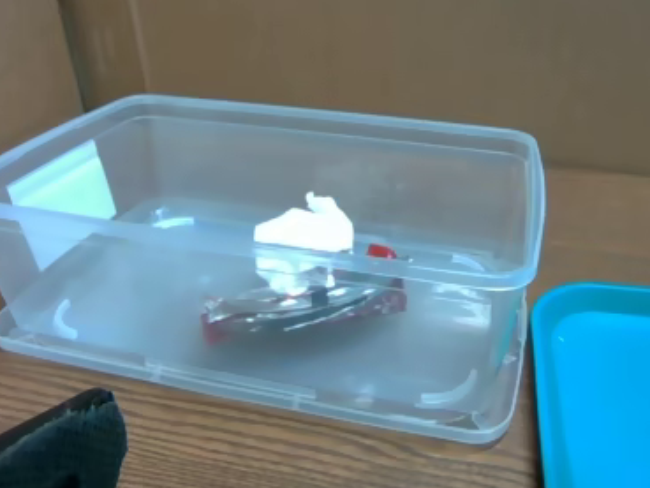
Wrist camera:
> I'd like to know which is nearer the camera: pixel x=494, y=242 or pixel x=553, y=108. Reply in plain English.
Of pixel x=494, y=242 and pixel x=553, y=108, the shallower in depth is pixel x=494, y=242.
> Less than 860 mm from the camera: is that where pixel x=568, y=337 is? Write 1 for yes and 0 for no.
1
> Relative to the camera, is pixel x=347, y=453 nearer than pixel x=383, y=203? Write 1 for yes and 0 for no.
1
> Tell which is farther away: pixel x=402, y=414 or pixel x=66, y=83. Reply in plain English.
Of pixel x=402, y=414 and pixel x=66, y=83, the one with the larger depth is pixel x=66, y=83.
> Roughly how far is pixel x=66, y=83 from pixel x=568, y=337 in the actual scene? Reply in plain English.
The distance separating pixel x=66, y=83 and pixel x=568, y=337 is roughly 665 mm.
